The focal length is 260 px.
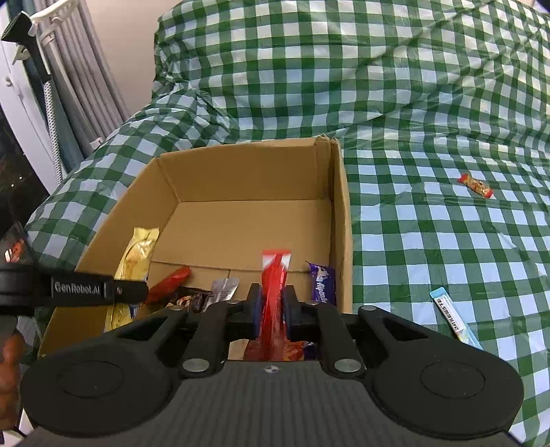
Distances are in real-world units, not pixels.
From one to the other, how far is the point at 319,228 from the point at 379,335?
0.275 metres

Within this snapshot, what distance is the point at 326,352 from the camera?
0.063m

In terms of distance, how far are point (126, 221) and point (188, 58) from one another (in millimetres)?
444

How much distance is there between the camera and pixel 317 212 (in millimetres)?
362

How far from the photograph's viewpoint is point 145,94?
2.532 feet

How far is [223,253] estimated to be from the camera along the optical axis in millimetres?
342

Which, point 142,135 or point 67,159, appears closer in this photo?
point 142,135

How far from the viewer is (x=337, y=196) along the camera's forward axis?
0.283 meters

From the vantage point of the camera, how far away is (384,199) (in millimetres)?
394

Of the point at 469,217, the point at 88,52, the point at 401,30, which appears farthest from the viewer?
the point at 88,52

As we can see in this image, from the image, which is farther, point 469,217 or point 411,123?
point 411,123

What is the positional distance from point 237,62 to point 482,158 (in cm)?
58.9

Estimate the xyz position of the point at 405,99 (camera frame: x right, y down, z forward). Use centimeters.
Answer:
(27.6, -26.9, 43.0)

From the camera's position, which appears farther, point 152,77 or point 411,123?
point 152,77

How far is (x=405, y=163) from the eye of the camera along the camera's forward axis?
44.2cm

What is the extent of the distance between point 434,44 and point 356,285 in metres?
0.522

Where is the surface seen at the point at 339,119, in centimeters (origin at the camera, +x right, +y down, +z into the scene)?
(14.0, -22.9, 48.9)

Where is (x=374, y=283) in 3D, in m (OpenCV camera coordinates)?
(0.130, 0.068, 0.301)

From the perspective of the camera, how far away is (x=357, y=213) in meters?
0.387

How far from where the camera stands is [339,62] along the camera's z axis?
44.0 centimetres

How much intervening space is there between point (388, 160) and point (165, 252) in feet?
1.434

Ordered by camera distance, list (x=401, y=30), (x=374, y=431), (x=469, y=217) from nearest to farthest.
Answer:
(x=374, y=431) → (x=469, y=217) → (x=401, y=30)
